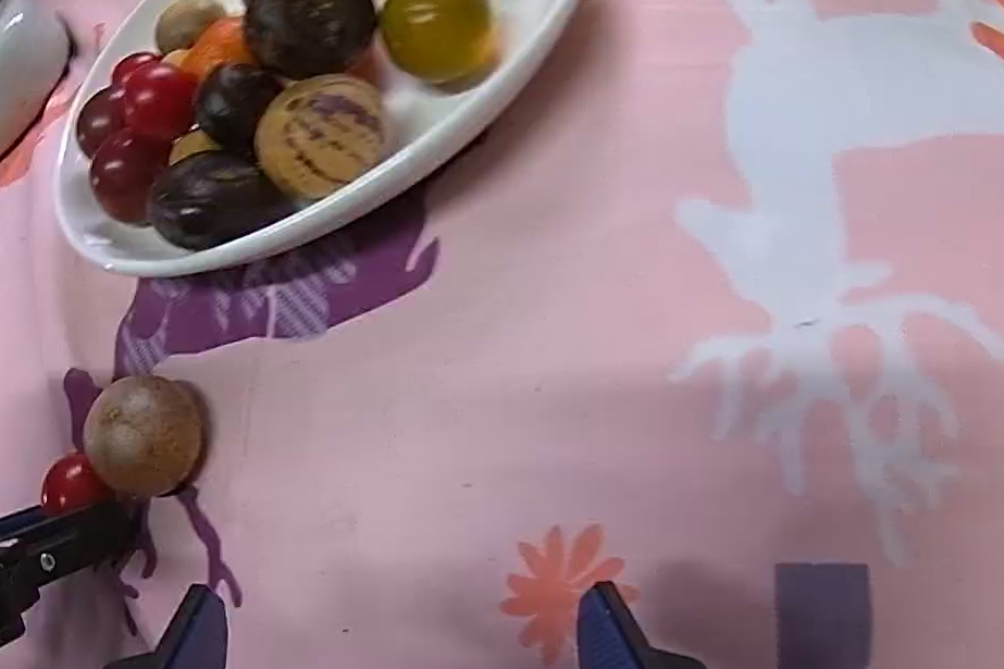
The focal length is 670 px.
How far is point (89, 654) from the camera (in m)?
0.218
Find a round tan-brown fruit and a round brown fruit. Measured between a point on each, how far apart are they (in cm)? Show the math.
Round tan-brown fruit: pixel (145, 424), depth ≈ 19.8 cm
Round brown fruit: pixel (308, 16), depth ≈ 17.9 cm
Gap across the image ≈ 13.7 cm
Depth gap = 19.8 − 17.9 = 1.9 cm
Total distance = √(gap across the image² + depth gap²) = √(13.7² + 1.9²) = 13.8 cm
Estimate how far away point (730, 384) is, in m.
0.151
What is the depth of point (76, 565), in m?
0.190
